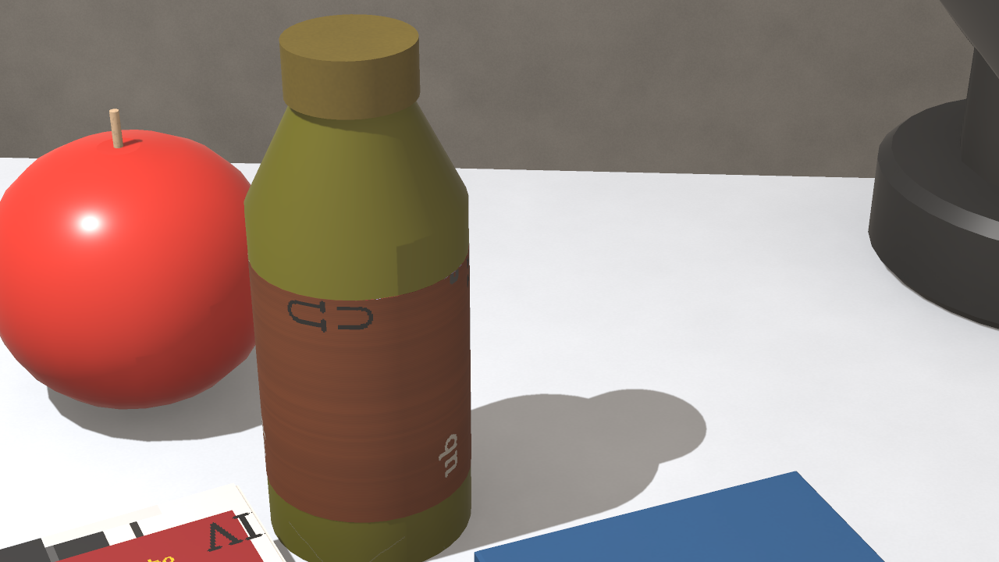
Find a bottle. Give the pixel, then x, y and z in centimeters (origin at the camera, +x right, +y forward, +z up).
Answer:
[360,303], at (-3.0, 33.6, -0.5)

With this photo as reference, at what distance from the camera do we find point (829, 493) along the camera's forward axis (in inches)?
15.71

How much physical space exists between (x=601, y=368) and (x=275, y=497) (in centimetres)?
11.7

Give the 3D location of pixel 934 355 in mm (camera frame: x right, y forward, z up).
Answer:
(129, 459, -22)

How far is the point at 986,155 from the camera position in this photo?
1.581ft

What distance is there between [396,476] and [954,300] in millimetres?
204

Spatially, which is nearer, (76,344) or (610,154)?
(76,344)

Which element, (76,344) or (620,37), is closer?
(76,344)

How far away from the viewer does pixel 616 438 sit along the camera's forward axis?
0.421 m

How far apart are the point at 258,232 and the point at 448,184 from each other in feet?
0.141

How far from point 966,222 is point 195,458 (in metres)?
0.236

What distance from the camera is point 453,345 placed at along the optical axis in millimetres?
355

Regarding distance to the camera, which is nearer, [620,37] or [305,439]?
[305,439]

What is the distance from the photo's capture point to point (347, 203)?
32.9cm

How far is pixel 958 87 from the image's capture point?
67.8 cm

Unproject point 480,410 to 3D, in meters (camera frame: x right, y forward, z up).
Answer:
(-0.005, 0.433, -0.036)

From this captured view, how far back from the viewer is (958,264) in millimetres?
470

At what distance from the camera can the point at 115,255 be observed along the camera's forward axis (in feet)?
1.279
